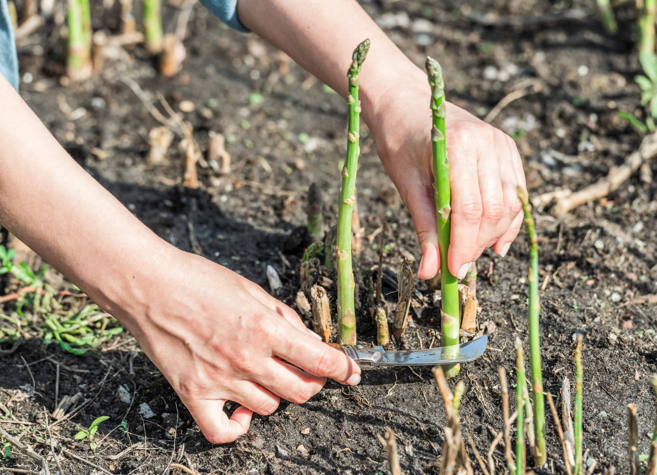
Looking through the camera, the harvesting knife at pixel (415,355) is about 65.4 centimetres away.
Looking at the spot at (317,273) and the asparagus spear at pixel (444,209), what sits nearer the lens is the asparagus spear at pixel (444,209).
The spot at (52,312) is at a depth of 79.9 centimetres.
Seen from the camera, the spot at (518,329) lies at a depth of 72.1 centimetres.
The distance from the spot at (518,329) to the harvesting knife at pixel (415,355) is 10.9 centimetres.
